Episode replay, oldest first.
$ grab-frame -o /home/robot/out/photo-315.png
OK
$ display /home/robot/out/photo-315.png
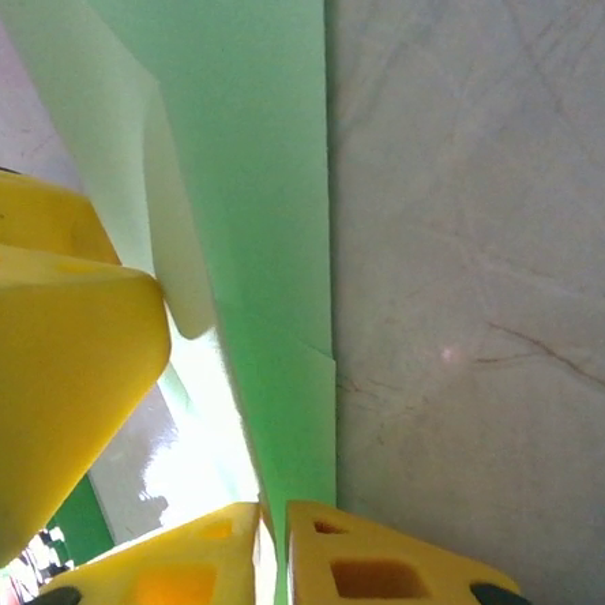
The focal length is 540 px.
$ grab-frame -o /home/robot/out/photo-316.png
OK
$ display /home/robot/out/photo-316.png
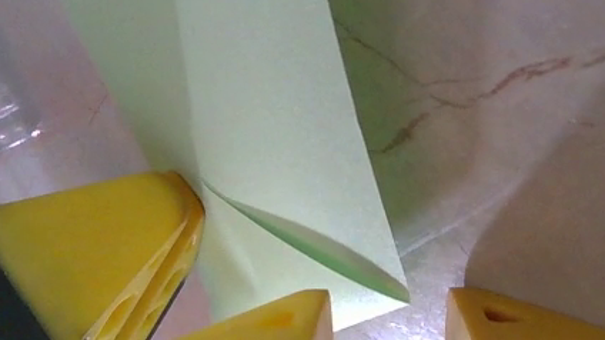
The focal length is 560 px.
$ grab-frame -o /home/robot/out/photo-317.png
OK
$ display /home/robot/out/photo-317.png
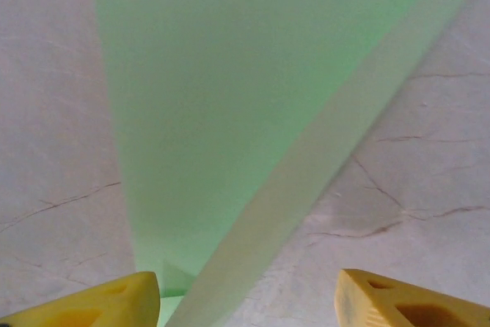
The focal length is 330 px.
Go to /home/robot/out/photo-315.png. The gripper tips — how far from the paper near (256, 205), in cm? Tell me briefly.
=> It measures 5.5 cm.
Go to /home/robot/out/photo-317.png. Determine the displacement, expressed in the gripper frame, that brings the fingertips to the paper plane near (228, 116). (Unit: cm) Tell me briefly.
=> About 0.5 cm to the left, 4.3 cm up and 2.7 cm forward.
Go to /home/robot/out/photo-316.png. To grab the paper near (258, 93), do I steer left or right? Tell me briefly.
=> Easy: left.
